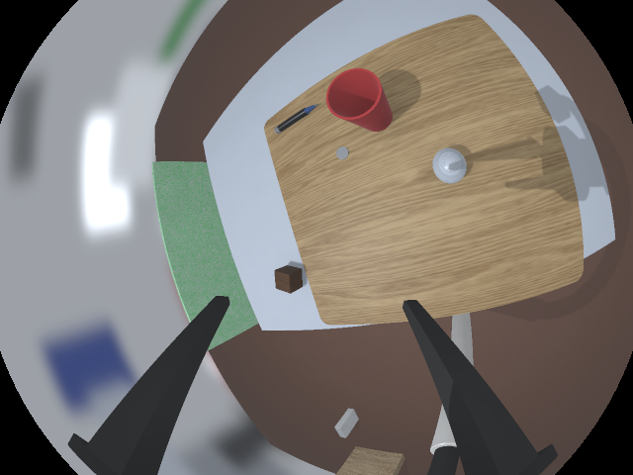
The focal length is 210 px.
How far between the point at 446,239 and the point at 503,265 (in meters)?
0.092

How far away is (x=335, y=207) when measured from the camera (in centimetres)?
32.5

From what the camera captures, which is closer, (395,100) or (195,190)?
(395,100)

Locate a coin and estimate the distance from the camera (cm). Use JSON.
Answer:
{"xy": [342, 152], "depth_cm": 29.9}

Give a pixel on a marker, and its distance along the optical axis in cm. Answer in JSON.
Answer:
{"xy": [294, 119], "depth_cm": 32.5}

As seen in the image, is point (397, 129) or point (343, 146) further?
point (343, 146)

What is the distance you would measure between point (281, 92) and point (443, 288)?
1.474 feet

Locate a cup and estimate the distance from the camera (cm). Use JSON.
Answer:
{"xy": [358, 99], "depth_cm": 24.0}

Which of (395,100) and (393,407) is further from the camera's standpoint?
(393,407)

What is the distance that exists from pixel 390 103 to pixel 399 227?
18.0cm

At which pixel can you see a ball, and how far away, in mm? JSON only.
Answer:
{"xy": [449, 165], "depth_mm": 187}

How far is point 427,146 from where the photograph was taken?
0.754ft

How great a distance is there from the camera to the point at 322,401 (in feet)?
5.964

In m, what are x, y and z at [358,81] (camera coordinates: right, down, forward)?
(0.052, -0.192, 0.204)

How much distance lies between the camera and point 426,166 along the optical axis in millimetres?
237

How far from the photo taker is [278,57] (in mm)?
334

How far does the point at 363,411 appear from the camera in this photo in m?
1.525

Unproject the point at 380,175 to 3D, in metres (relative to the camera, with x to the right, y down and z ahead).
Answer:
(0.090, -0.087, 0.276)

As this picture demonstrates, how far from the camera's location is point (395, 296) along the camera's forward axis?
29.2 centimetres

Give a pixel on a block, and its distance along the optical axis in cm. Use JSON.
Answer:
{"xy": [288, 278], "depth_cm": 36.1}

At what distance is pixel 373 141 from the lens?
0.271 metres

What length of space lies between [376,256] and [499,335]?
1304 millimetres
